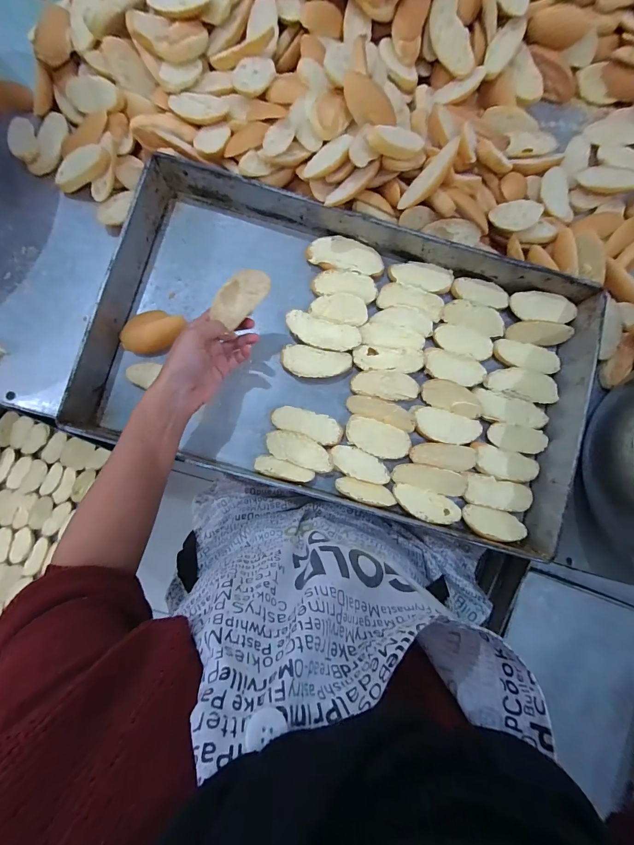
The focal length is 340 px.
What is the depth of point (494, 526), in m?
0.443
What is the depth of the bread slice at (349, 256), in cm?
48.8
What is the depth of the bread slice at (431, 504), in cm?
44.8
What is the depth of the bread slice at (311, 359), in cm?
47.4
